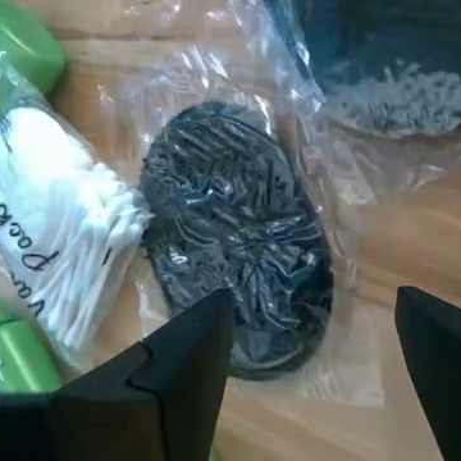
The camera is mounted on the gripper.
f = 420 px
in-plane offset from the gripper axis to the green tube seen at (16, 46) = Left: 11.5 cm, up: 6.7 cm
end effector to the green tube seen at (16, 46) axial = 8.0 cm
